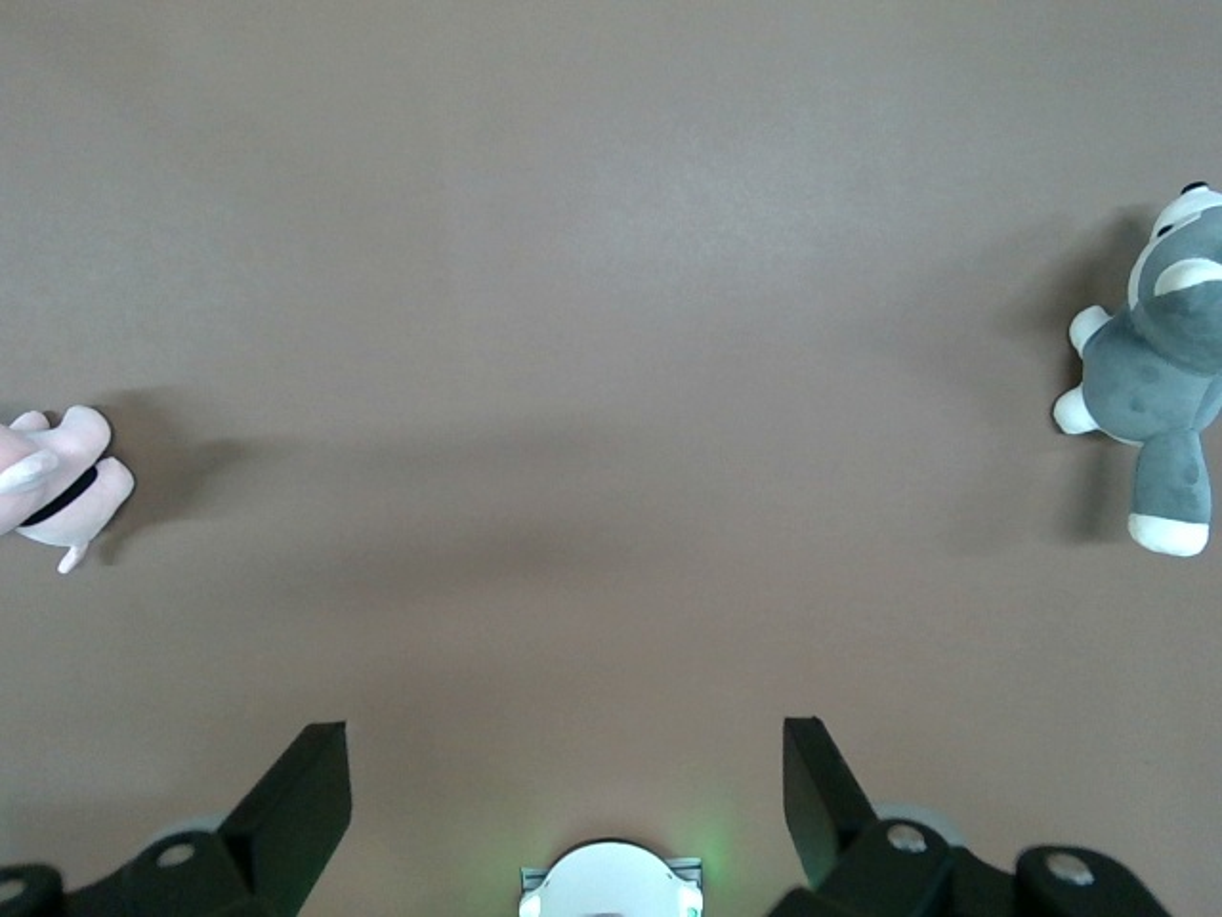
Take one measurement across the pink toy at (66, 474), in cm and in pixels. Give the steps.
Physical size ≈ 14.5 cm
Opposite edges: (66, 413), (66, 572)
Size in the image = 572 − 413 = 159 px
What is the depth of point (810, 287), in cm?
64.2
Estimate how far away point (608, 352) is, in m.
0.65
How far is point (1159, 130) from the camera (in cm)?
61.4
